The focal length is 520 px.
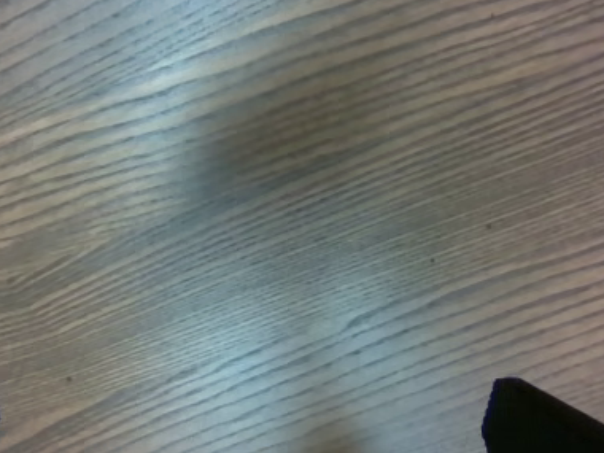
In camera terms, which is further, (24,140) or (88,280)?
(88,280)

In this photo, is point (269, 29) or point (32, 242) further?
point (32, 242)

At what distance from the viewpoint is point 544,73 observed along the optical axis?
0.257 metres

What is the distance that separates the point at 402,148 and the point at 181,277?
0.133m

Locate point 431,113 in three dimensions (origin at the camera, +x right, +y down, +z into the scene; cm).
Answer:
(6.1, -5.5, 25.9)

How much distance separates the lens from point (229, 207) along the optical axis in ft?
0.870

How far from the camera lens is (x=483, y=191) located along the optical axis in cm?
27.6

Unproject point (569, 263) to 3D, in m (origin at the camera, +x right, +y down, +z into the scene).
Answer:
(0.141, 0.019, 0.296)

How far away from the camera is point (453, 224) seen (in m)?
0.281

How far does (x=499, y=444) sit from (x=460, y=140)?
0.192 m

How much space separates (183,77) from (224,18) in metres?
0.033

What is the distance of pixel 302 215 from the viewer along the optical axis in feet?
0.889

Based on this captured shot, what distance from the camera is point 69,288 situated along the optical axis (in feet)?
0.895

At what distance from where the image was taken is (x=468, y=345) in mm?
309

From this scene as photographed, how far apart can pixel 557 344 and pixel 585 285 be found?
38mm

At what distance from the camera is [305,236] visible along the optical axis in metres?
0.275

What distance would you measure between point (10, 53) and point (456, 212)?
9.26 inches

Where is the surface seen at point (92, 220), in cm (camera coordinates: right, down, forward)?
(-11.0, -0.3, 26.0)

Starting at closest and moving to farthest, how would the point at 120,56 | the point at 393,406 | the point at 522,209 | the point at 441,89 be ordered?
the point at 120,56 < the point at 441,89 < the point at 522,209 < the point at 393,406

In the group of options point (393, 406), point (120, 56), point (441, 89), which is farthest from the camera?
point (393, 406)

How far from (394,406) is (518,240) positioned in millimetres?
120

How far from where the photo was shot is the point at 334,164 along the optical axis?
263mm

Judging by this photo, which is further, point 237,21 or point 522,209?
point 522,209
